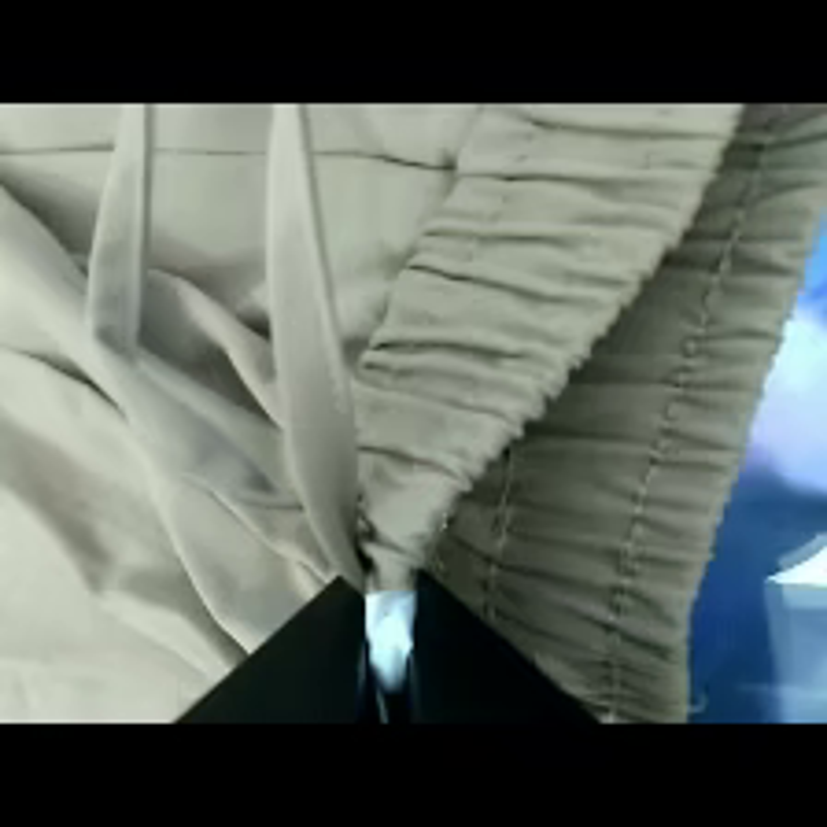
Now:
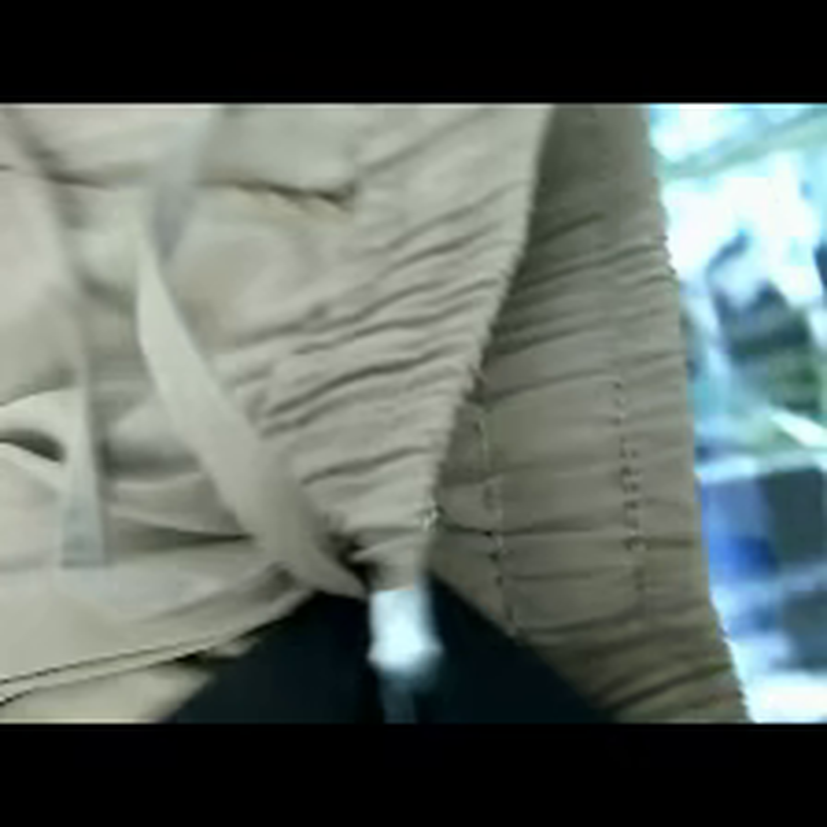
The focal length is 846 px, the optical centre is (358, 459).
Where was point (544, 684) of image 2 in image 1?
on the gripper
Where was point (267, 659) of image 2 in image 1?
on the gripper
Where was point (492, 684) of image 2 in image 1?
on the gripper
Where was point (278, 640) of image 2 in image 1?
on the gripper
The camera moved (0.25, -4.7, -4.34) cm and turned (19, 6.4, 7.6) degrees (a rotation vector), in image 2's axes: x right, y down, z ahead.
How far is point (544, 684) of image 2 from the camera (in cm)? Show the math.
In image 1: it moves with the camera, so can't triangulate
Depth by eye ~ 11.3 cm
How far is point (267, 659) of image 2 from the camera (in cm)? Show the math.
In image 1: it moves with the camera, so can't triangulate
Depth by eye ~ 12.1 cm
